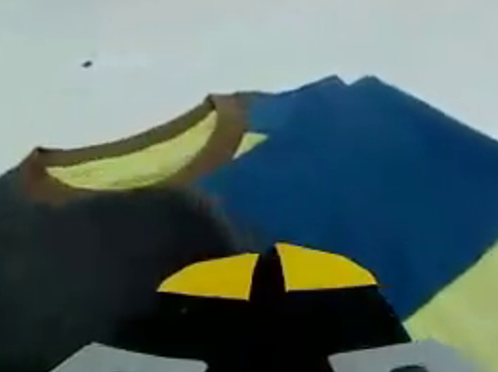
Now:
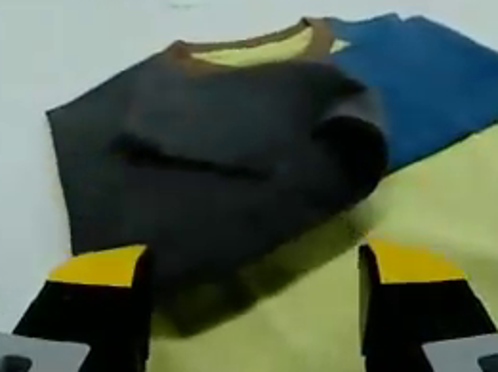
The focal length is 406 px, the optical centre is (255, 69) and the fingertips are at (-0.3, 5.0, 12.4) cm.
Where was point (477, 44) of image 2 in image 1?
[450, 121]
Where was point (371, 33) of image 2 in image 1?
[302, 113]
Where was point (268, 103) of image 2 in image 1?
[127, 261]
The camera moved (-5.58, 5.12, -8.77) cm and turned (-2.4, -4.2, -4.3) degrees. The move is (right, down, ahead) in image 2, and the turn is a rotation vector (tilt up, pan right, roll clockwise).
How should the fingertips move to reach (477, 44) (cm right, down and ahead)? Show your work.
In image 1: (450, 121)
Lens distortion: too large to triangulate
Estimated depth ≈ 30.3 cm
Right of the camera ≈ 18.7 cm
Down from the camera ≈ -2.1 cm
From the fingertips = (right, down, depth) − fingertips = (18.7, -2.1, 30.3) − (-0.3, 5.0, 12.4) = (19.0, -7.1, 17.9) cm
Between the fingers? no
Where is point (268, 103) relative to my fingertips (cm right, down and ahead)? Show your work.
In image 1: (127, 261)
Lens distortion: too large to triangulate
Estimated depth ≈ 23.4 cm
Right of the camera = (x − centre x) × depth ÷ focal length = (268 − 255) × 23.4 ÷ 406 = 0.7 cm
Down from the camera = (y − centre y) × depth ÷ focal length = (103 − 69) × 23.4 ÷ 406 = 2.0 cm
From the fingertips = (right, down, depth) − fingertips = (0.7, 2.0, 23.4) − (-0.3, 5.0, 12.4) = (1.0, -3.0, 11.0) cm
Between the fingers? no
